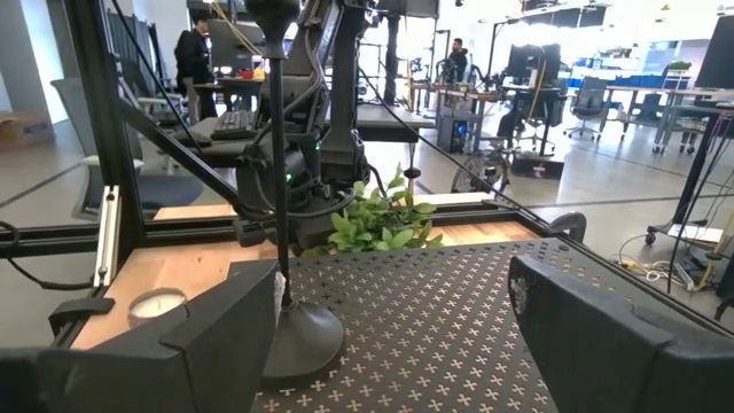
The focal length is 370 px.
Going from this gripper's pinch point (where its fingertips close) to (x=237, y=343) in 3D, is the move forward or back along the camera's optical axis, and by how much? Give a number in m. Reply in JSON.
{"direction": "back", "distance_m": 0.032}

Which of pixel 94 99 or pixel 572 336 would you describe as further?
pixel 94 99

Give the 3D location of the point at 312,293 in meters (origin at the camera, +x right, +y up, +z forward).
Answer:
(-0.037, -0.062, 0.267)

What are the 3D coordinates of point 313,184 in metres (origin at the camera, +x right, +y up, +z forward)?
(-0.064, 0.029, 0.477)

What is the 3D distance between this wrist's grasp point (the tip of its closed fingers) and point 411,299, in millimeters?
165

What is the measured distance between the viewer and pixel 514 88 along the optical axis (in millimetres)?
4078

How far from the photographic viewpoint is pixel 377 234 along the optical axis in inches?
16.78

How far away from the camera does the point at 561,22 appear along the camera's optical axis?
4.38 m

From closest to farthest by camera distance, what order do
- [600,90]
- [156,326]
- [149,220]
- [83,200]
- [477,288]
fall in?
1. [156,326]
2. [477,288]
3. [149,220]
4. [83,200]
5. [600,90]

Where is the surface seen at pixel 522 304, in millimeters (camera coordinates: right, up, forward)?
(42, -26, 99)

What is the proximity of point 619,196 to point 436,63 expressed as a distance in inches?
95.20

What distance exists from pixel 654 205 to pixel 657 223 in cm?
46.0

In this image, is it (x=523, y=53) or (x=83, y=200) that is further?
(x=523, y=53)

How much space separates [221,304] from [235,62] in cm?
386.6

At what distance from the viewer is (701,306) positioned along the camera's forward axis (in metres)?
2.04

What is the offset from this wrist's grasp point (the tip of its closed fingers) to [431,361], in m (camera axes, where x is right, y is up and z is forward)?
(0.028, -0.069, 0.100)

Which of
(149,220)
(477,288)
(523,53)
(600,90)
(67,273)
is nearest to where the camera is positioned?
(477,288)

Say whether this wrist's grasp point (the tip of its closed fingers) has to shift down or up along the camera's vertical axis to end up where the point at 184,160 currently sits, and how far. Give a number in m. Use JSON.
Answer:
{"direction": "up", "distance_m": 0.092}

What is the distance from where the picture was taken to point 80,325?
42.9cm

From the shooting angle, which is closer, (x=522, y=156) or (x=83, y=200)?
(x=83, y=200)

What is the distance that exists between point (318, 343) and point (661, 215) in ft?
12.99

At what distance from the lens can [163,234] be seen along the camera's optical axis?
63.2 cm

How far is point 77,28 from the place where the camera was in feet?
1.62

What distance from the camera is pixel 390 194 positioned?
0.49 m

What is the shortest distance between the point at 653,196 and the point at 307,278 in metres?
4.40

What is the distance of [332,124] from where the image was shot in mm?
615

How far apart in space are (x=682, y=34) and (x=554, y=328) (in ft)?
18.55
